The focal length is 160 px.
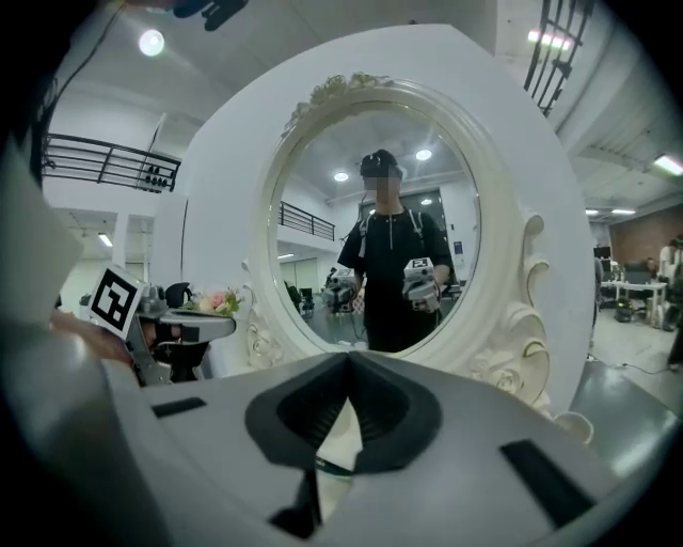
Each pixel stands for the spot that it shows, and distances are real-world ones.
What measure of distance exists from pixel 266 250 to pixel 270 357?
0.279 m

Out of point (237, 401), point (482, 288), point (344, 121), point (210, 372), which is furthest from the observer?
point (210, 372)

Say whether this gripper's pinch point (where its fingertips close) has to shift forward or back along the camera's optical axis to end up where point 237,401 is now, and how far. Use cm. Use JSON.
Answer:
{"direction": "back", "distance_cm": 6.2}

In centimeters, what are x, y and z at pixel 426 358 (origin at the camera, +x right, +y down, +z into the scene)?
(12.2, 13.1, 21.0)

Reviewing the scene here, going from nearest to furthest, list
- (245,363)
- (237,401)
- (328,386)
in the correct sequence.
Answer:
(237,401) < (328,386) < (245,363)

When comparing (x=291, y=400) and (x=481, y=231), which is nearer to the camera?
(x=291, y=400)

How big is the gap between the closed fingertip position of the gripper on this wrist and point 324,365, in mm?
23

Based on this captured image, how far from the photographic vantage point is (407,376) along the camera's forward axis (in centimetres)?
6.9

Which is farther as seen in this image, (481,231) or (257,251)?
(257,251)

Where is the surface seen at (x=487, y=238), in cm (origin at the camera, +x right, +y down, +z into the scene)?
(20.4, -4.7, 18.6)

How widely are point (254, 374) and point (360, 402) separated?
0.066 metres

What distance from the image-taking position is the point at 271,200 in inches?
15.82

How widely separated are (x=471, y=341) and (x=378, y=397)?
0.190 metres

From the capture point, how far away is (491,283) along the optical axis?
174 mm

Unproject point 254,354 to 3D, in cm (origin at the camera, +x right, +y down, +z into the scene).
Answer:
(-26.3, 24.1, 39.9)

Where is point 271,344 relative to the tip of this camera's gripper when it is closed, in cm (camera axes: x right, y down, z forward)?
(-17.9, 13.2, 25.7)

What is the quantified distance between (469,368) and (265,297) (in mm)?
419

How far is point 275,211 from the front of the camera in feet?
1.364

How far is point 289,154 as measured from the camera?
0.373 meters

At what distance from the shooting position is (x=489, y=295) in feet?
0.570

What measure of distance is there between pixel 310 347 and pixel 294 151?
50.0 cm

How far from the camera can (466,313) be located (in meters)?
0.193

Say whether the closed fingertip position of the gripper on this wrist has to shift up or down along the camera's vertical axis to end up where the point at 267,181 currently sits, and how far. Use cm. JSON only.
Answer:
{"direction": "up", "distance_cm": 29.7}

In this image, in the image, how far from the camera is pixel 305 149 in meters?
0.384

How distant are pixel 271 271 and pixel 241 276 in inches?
5.10

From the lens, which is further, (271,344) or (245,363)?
(245,363)

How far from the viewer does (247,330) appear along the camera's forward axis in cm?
40.8
